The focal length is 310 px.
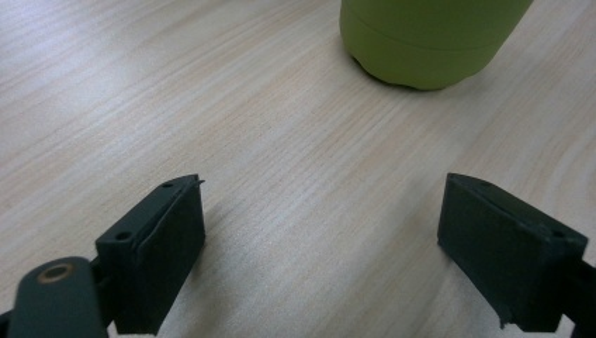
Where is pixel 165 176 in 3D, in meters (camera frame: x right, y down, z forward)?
(-0.050, 0.003, 0.114)

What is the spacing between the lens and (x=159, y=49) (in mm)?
148

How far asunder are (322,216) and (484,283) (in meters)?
0.051

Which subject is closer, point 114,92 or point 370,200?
point 370,200

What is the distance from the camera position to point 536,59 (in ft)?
0.482

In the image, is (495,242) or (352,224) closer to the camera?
(495,242)

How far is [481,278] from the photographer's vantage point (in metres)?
0.074

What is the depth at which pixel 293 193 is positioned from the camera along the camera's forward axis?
0.111 metres

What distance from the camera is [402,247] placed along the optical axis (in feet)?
0.335

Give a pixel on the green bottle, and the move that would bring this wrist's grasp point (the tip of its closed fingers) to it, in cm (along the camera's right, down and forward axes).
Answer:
(428, 42), offset (3.8, -5.3, -0.3)

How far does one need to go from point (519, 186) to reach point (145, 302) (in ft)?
0.416

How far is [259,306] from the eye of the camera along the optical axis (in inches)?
3.65

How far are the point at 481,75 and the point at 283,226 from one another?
11.6 cm

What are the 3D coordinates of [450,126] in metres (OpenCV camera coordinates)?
(0.064, -0.018, 0.127)

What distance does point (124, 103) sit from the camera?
131 mm

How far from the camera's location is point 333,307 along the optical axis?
0.304 ft

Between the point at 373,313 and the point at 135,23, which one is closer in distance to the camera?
the point at 373,313

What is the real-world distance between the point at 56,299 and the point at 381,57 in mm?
124
